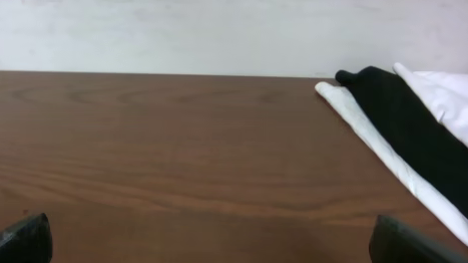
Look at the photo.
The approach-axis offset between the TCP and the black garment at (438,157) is 9.5 in.
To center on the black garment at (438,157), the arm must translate right.
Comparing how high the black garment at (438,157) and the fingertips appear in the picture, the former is higher.
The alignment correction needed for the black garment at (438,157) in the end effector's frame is 10.0 in right and 4.5 in down.
